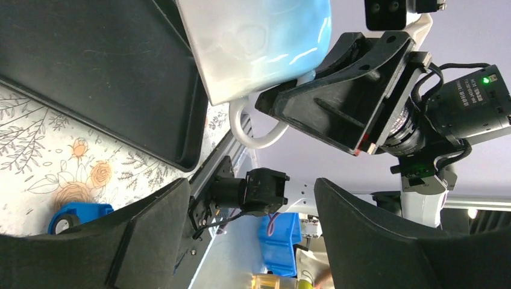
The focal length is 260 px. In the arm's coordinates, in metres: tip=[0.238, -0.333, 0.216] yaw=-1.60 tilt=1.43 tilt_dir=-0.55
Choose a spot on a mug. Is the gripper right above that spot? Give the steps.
Mug: pixel (260, 40)
Spot straight below the gripper: (8, 181)
Error right in the picture ≈ -0.008 m, ignoring height (the point only appears right of the landing spot because of the viewpoint)
Error up in the picture ≈ 0.081 m
Picture right, in the arm's axes = (cos(yaw), sin(yaw)) = (cos(-1.60), sin(-1.60)) = (-0.029, -1.000)
Picture up, in the arm's axes = (-sin(yaw), cos(yaw)) = (1.000, -0.029)
Move = error right × picture right + error up × picture up = -0.008 × (-0.029, -1.000) + 0.081 × (1.000, -0.029) = (0.081, 0.006) m
Target = tip + move = (0.238, -0.333) + (0.081, 0.006) = (0.319, -0.327) m
Length of the move = √(0.081² + 0.006²) = 0.081 m
Lined up (within 0.02 m)? 0.081 ≥ 0.02, so no
